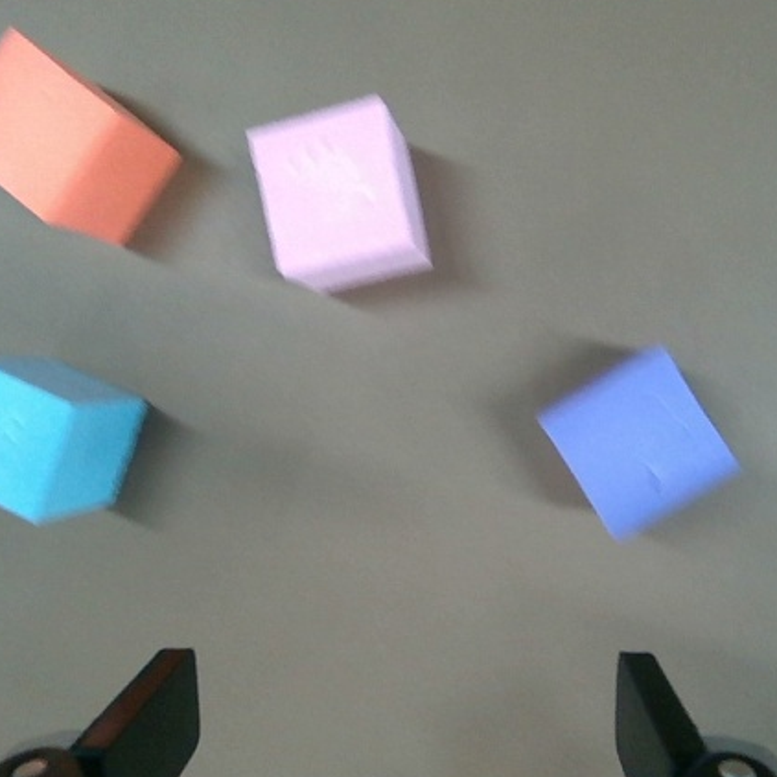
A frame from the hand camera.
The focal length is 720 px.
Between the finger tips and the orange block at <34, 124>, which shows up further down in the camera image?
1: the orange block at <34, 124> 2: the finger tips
2
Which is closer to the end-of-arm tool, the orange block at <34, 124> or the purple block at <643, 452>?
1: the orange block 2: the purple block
2
